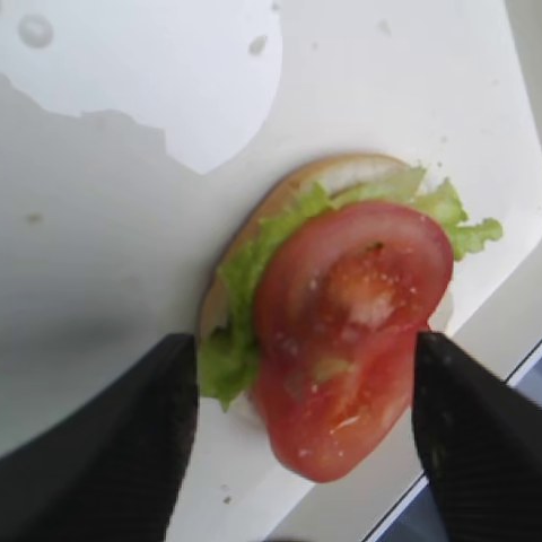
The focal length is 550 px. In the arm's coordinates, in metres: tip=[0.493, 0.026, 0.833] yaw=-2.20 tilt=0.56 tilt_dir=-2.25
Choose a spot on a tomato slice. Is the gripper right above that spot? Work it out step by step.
Tomato slice: pixel (351, 329)
Going straight down, the gripper lands at: (263, 331)
Gap right in the image ~ 0.024 m
Gap up in the image ~ -0.005 m
Image right, in the arm's axes = (cos(yaw), sin(yaw)) = (cos(-2.20), sin(-2.20)) = (-0.589, -0.808)
Image up, in the arm's axes = (-sin(yaw), cos(yaw)) = (0.808, -0.589)
Move = gap right * image right + gap up * image up = 0.024 * (-0.589, -0.808) + (-0.005) * (0.808, -0.589) = (-0.018, -0.016) m
Goal = tip + move = (0.493, 0.026) + (-0.018, -0.016) = (0.475, 0.010) m
Length of the move = sqrt((-0.018)**2 + (-0.016)**2) = 0.024 m
Lined up (within 0.02 m)? 0.024 >= 0.02, so no
